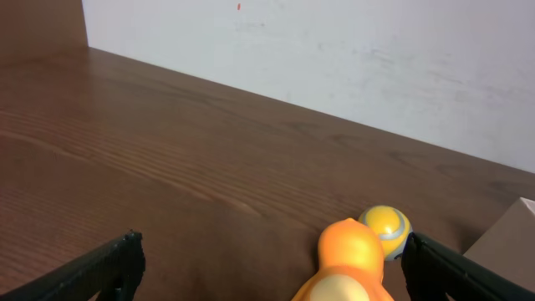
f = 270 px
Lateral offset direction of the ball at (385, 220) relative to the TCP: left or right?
right
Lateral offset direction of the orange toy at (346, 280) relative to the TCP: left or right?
right
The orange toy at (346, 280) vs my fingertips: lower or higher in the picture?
lower
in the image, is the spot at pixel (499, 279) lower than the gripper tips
yes
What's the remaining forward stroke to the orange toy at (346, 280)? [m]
0.068 metres
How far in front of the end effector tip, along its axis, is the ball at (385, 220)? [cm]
15.1 centimetres
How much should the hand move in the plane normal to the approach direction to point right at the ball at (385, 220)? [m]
0.121 metres to the right / 0.116 metres down
